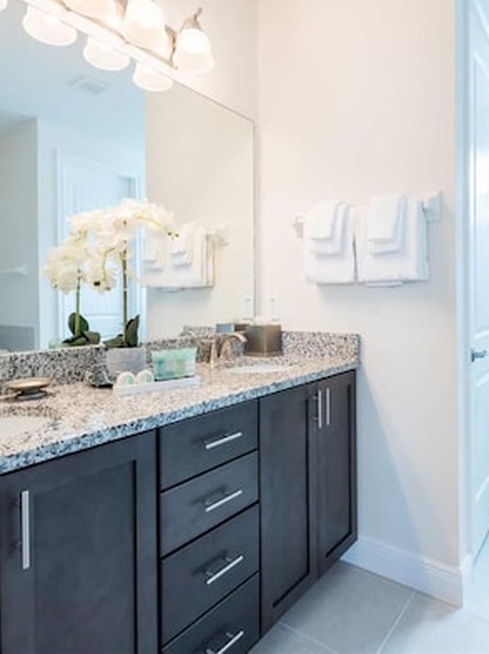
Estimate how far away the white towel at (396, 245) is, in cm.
169.2
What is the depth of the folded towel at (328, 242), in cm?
183.7
